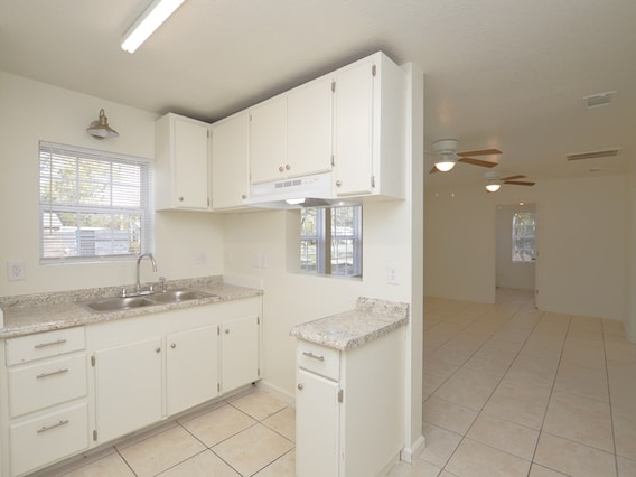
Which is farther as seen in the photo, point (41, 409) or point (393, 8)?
point (41, 409)

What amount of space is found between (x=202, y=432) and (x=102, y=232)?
183cm

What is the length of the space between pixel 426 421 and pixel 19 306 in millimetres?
3122

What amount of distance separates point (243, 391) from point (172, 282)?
1224mm

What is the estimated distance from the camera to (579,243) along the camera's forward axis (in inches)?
225

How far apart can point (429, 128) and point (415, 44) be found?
1537 mm

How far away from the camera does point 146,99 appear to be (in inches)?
106

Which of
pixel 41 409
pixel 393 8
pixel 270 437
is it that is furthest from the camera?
pixel 270 437

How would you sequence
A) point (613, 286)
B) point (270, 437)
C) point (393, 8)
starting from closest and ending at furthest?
point (393, 8) < point (270, 437) < point (613, 286)

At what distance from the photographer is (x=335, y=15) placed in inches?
64.4

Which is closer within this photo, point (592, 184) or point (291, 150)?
point (291, 150)

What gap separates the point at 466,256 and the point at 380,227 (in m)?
5.62

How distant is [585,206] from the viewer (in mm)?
5651

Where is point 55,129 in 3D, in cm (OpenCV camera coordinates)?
(-200, -83, 246)

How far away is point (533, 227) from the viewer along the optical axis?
838cm

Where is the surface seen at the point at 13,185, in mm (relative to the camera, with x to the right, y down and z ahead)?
(-2151, -377, 2287)

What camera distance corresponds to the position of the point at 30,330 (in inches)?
72.3

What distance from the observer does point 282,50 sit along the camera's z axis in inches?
78.1

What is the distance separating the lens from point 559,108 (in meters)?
2.70

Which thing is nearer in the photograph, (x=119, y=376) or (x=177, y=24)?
(x=177, y=24)

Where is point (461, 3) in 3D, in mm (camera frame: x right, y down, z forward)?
(699, -1136, 1522)

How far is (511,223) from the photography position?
8.67m

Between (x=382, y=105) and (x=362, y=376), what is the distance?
152 cm
